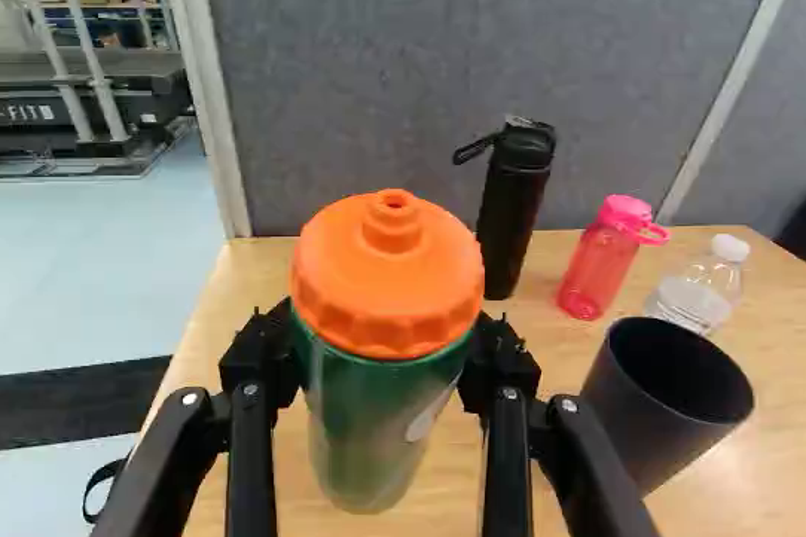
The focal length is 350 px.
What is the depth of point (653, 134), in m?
0.64
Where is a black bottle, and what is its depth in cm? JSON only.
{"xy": [519, 167], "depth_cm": 41.3}
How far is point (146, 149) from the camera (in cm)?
258.2
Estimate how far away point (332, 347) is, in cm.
10.2
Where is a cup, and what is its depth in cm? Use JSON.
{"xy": [665, 390], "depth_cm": 29.0}
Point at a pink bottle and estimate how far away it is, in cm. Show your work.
Position in the image: (625, 223)
Edge pixels: (559, 306), (649, 204)
Size in the image = √((649 - 559)² + (306 - 204)²) = 136 px
Real size ≈ 17.8 cm
Depth = focal length × real size / size in the image = 350 × 17.8 / 136 = 45.8 cm
